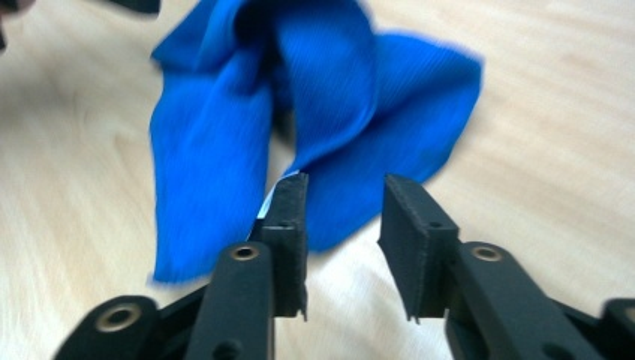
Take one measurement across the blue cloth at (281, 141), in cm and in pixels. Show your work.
Physical size ≈ 16.8 cm
Edge pixels: (152, 141), (454, 141)
Size in pixels = 454 − 152 = 302 px
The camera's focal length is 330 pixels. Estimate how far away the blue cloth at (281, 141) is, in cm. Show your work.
Distance from the camera = focal length × physical size / size in pixels = 330 × 16.8 / 302 = 18.4 cm
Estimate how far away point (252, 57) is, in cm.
18.6
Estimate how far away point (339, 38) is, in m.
0.158
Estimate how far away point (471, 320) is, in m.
0.062
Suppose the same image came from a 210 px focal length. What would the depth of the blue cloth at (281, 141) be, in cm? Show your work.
Distance from the camera = focal length × physical size / size in pixels = 210 × 16.8 / 302 = 11.7 cm
